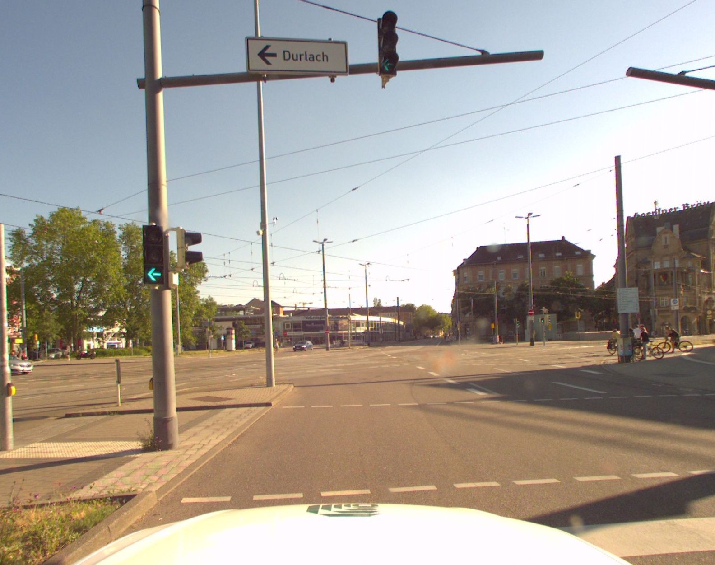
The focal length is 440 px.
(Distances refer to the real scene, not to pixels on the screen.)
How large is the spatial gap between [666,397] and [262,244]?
11.8 metres

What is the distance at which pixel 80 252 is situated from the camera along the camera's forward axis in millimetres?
52264

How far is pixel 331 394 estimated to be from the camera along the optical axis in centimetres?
1215

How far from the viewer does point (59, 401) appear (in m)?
11.9

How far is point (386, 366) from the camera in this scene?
22.4 m

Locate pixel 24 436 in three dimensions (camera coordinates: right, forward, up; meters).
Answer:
(-6.00, 7.33, -2.71)

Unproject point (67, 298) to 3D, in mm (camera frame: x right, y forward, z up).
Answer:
(-36351, 53199, -1965)

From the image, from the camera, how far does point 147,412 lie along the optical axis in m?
9.41

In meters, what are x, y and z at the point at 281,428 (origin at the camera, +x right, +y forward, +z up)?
(-1.34, 7.40, -2.53)

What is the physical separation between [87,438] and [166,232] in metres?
3.78

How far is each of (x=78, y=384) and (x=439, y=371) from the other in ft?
52.0

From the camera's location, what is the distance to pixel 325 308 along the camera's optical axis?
181 ft

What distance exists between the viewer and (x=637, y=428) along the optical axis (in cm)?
729

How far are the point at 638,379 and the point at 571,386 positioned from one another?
12.9 feet

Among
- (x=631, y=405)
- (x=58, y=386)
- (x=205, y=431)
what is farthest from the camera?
(x=58, y=386)

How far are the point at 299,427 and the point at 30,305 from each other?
187ft

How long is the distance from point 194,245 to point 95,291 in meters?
58.3

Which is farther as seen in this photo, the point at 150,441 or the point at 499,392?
the point at 499,392

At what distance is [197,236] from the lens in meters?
6.38

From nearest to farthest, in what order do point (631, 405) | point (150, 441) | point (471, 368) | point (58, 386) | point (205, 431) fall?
point (150, 441) < point (205, 431) < point (631, 405) < point (58, 386) < point (471, 368)

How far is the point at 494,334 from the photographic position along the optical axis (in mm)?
77789

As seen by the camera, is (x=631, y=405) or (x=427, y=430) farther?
(x=631, y=405)

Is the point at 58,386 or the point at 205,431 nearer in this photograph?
the point at 205,431
